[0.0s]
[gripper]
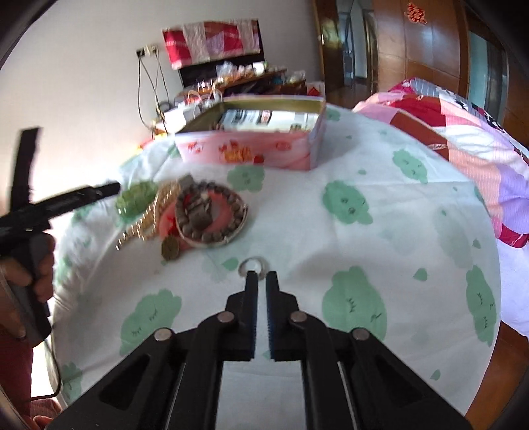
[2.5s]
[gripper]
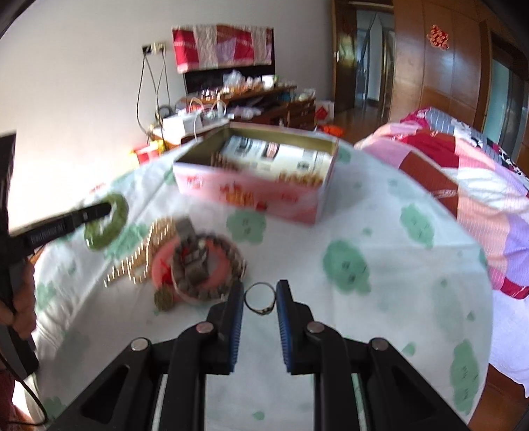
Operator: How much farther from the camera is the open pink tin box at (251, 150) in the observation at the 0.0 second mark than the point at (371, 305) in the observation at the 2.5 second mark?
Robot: 3.0 inches
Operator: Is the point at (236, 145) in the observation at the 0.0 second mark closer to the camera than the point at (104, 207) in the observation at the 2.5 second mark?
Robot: no
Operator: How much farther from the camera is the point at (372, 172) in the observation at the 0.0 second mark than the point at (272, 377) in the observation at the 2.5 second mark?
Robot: 3.3 inches
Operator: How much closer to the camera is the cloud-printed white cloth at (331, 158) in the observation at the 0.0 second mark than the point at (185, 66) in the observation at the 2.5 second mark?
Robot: 33.3 inches
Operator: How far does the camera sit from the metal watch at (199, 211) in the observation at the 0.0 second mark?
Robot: 6.6 inches
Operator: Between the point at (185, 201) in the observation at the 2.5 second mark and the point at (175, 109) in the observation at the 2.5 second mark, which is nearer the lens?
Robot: the point at (185, 201) in the observation at the 2.5 second mark
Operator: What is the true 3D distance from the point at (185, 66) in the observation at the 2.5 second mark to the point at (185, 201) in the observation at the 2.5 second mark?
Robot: 51.5 inches
